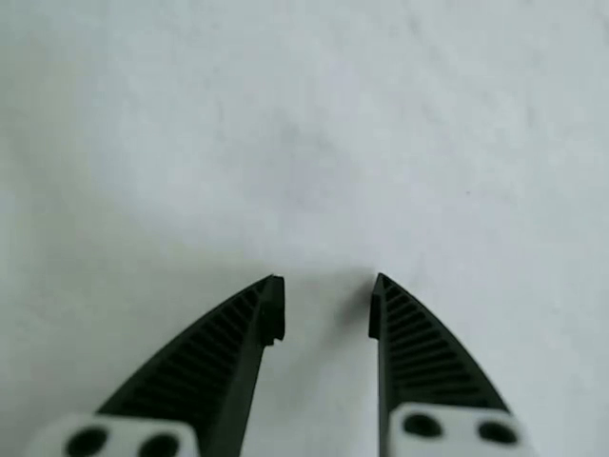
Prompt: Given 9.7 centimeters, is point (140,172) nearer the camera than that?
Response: no

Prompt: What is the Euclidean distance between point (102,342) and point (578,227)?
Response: 17.0 centimeters

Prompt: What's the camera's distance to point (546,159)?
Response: 15.2 centimeters

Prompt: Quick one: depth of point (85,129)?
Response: 14.1 centimeters

